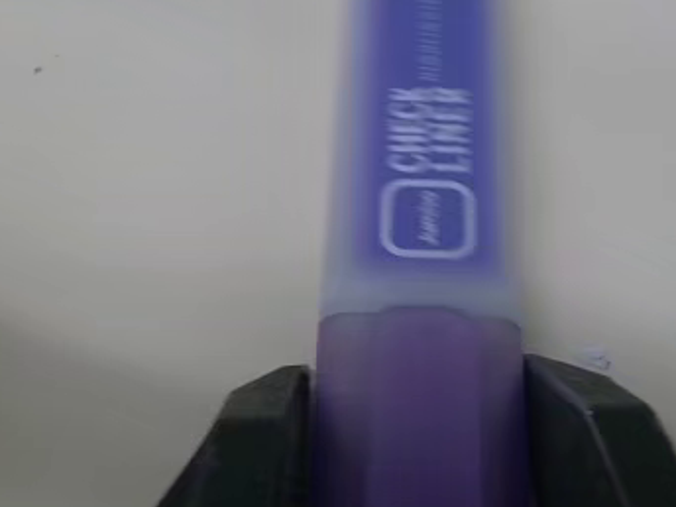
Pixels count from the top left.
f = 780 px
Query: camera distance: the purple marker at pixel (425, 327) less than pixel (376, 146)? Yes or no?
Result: yes
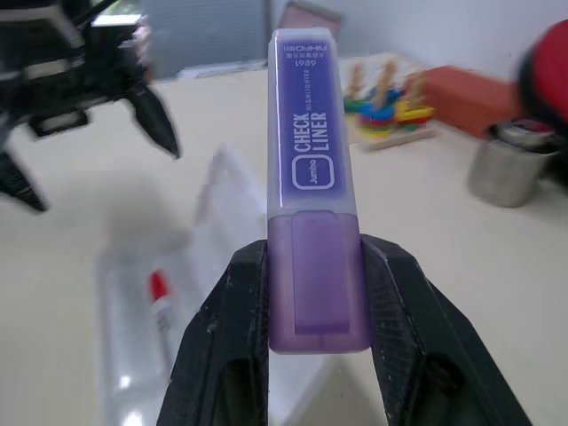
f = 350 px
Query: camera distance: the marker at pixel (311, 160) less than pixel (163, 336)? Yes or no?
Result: yes
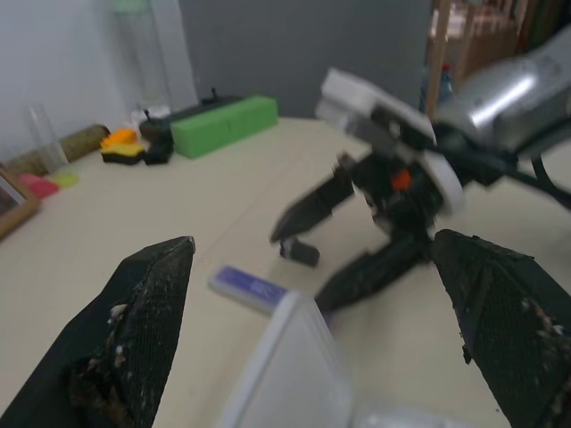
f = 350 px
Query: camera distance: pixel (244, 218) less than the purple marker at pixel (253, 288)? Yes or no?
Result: no
